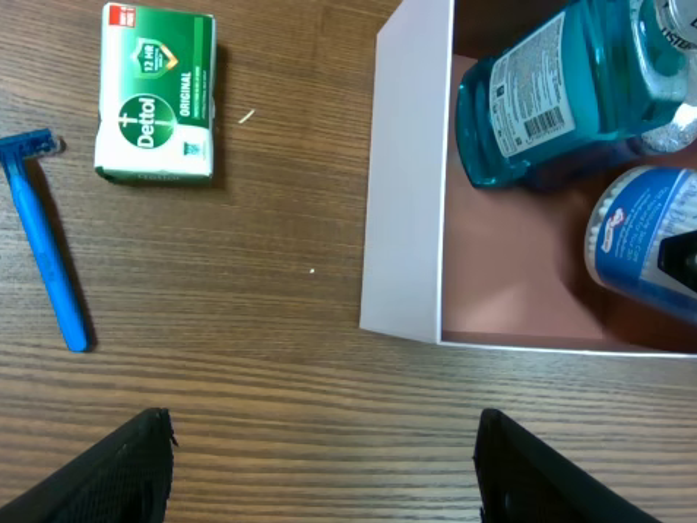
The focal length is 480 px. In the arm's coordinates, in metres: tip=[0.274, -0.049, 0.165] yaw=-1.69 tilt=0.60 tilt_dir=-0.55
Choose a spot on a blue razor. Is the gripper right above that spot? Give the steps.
Blue razor: at (6, 152)
Where the gripper would land: (237, 347)
Offset right in the image ≈ -0.116 m
Offset up in the image ≈ 0.097 m
Image right, in the arm's axes = (cos(yaw), sin(yaw)) = (cos(-1.69), sin(-1.69)) = (-0.119, -0.993)
Image up, in the arm's axes = (-sin(yaw), cos(yaw)) = (0.993, -0.119)
Move = offset right × image right + offset up × image up = -0.116 × (-0.119, -0.993) + 0.097 × (0.993, -0.119) = (0.110, 0.104) m
Target = tip + move = (0.274, -0.049) + (0.110, 0.104) = (0.384, 0.055) m
Length of the move = √(0.110² + 0.104²) = 0.151 m
Lined up (within 0.02 m)? 0.151 ≥ 0.02, so no
